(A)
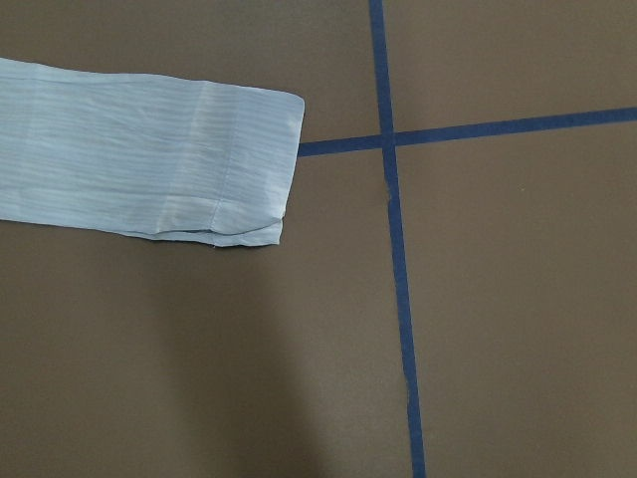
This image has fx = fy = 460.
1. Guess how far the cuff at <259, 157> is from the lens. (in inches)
13.6 in
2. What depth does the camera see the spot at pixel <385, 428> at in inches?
14.0 in
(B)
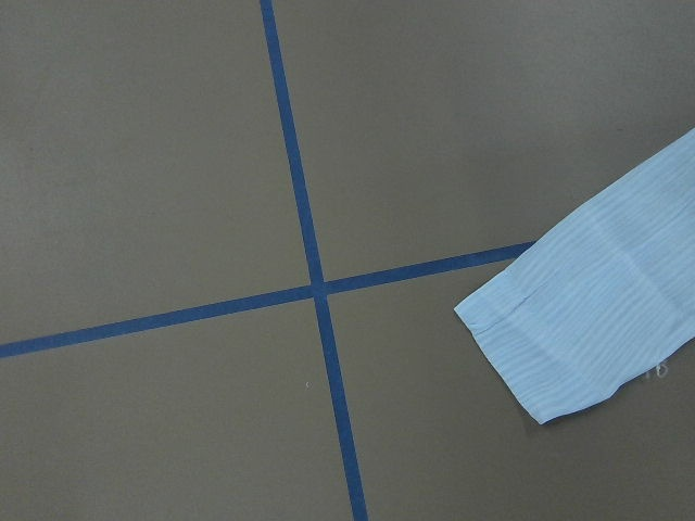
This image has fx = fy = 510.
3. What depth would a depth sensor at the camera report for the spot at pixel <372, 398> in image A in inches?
14.0 in
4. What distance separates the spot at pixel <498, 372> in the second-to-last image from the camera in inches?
13.9 in
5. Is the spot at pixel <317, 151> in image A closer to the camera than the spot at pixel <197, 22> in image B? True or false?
true
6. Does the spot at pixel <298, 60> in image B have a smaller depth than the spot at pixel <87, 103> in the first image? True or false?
false
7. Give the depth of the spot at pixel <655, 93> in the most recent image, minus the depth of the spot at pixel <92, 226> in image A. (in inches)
2.1 in
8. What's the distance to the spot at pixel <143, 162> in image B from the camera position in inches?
15.7 in
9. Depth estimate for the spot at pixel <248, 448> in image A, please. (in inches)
14.1 in
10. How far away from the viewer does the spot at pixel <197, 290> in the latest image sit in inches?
14.9 in
